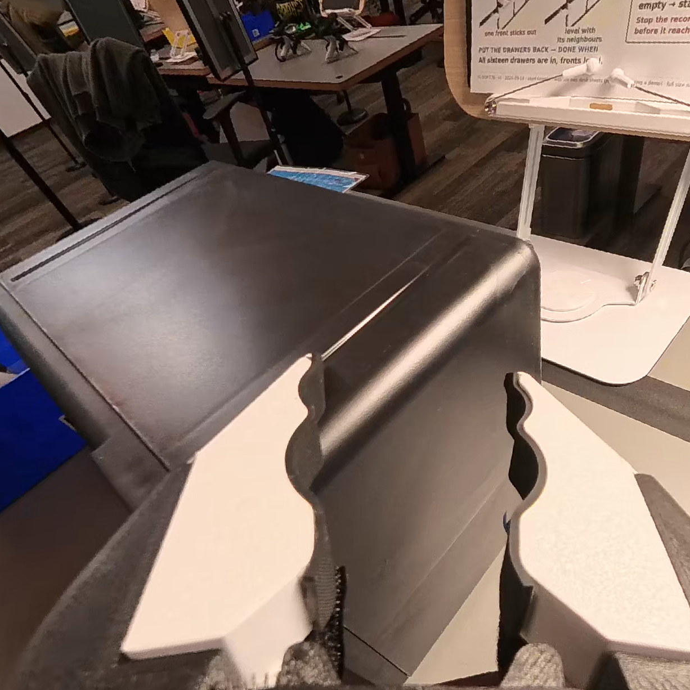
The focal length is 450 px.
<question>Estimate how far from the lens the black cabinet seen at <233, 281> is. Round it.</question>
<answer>Around 8 inches.</answer>
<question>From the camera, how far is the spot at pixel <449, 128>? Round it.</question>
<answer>Around 128 inches.</answer>
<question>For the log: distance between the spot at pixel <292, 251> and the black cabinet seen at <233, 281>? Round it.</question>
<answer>Around 1 inch.</answer>
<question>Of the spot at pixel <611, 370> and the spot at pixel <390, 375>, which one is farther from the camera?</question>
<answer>The spot at pixel <611, 370>.</answer>
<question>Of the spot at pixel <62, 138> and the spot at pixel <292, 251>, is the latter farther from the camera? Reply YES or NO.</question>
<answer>NO.</answer>
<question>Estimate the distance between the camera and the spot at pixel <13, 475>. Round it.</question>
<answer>Around 19 inches.</answer>
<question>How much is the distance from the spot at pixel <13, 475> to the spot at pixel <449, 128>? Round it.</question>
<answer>Around 132 inches.</answer>
